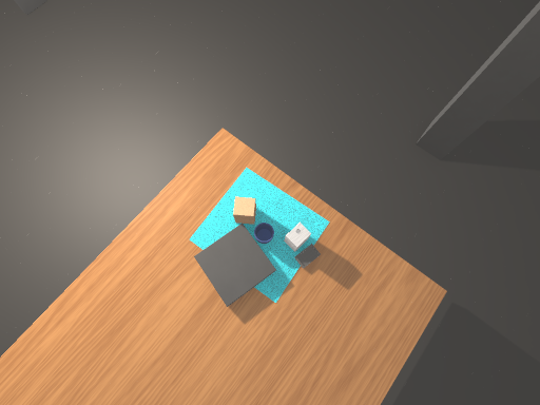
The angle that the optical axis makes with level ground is 72 degrees.
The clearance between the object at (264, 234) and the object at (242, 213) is 0.7 inches.
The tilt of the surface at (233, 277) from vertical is 90 degrees.
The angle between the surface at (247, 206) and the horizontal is 0 degrees.
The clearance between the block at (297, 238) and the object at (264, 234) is 1.4 inches.
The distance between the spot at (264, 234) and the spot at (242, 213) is 4.8 inches.
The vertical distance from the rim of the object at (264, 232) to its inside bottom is 1.9 inches.
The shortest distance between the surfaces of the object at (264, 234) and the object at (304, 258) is 3.6 inches.
